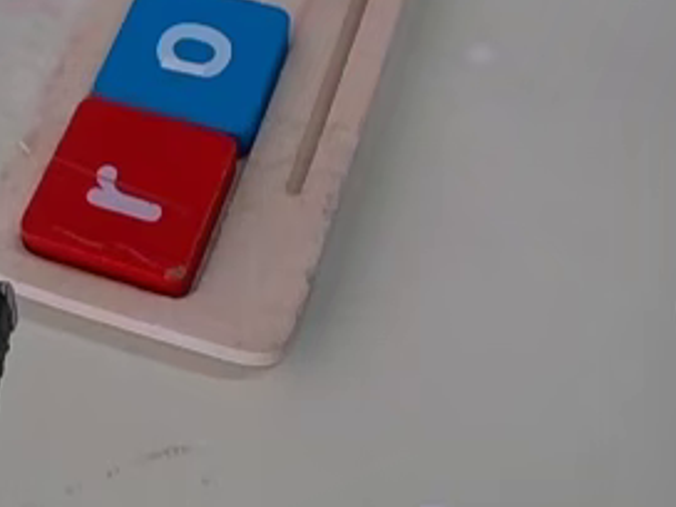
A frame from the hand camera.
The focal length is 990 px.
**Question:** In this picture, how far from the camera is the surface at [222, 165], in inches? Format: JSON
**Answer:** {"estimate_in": 7.1}

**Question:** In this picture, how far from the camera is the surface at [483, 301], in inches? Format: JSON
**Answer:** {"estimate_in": 7.2}

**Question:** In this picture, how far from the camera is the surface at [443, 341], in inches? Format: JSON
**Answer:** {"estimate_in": 7.0}

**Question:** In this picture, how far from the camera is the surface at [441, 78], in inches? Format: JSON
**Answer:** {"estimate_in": 8.0}

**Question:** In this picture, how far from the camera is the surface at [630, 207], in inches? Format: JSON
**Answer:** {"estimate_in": 7.7}

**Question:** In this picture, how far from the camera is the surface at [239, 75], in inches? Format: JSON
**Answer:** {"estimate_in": 7.4}

